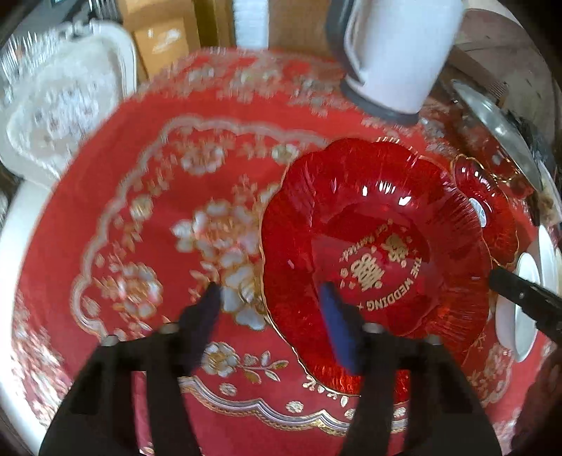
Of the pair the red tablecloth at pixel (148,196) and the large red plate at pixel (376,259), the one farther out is the red tablecloth.
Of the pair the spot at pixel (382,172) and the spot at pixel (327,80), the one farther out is the spot at pixel (327,80).
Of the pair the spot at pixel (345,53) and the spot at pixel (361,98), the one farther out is the spot at pixel (361,98).
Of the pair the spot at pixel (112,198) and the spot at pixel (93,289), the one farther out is the spot at pixel (112,198).
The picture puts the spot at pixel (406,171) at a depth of 15.9 centimetres.
